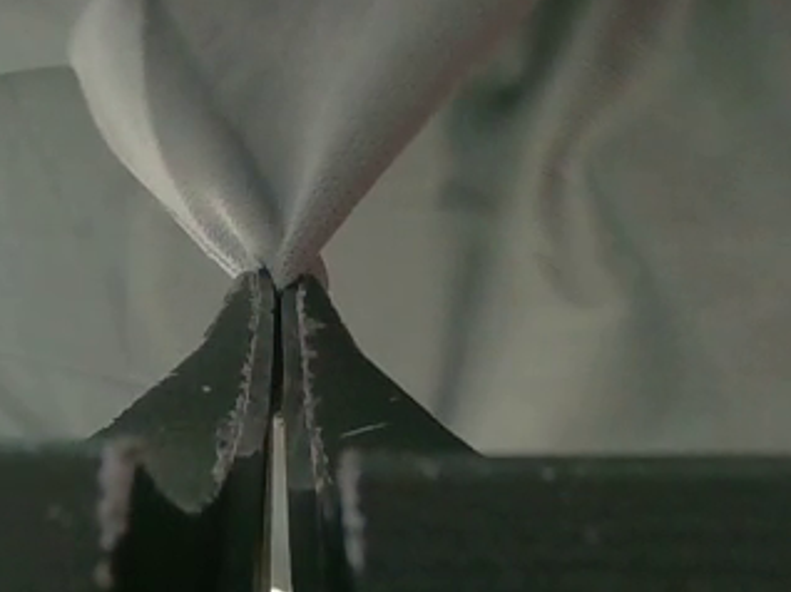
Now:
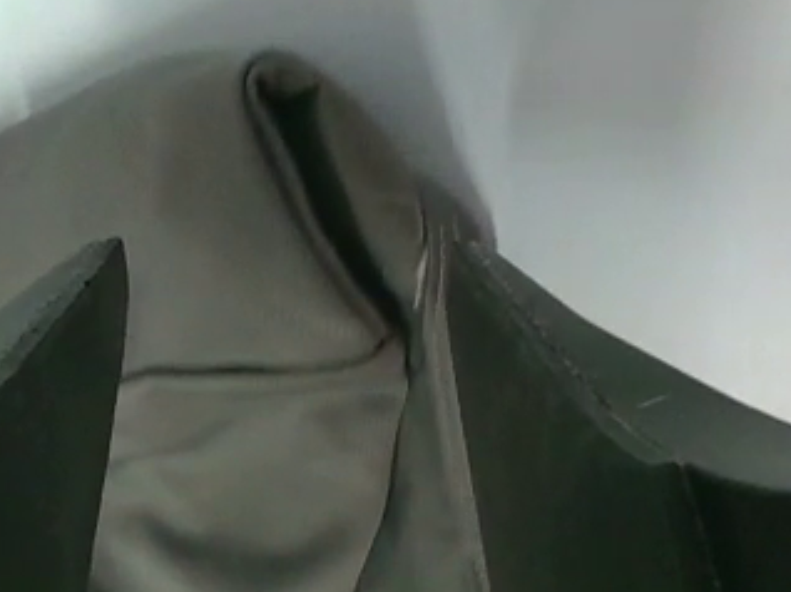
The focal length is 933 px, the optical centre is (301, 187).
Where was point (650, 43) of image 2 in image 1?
out of view
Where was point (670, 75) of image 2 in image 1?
out of view
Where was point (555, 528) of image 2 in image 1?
on the gripper
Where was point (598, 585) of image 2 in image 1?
on the gripper
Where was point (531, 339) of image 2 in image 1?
on the gripper
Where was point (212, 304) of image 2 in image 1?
out of view
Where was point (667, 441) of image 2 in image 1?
on the gripper
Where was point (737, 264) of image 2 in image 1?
out of view
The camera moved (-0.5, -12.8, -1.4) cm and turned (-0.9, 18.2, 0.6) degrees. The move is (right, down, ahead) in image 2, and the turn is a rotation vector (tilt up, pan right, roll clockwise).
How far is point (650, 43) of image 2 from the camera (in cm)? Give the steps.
Match in image 1: out of view, so can't triangulate
Depth by eye ≈ 17.5 cm
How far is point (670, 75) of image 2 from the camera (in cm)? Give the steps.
Match in image 1: out of view, so can't triangulate
Depth by eye ≈ 17.6 cm
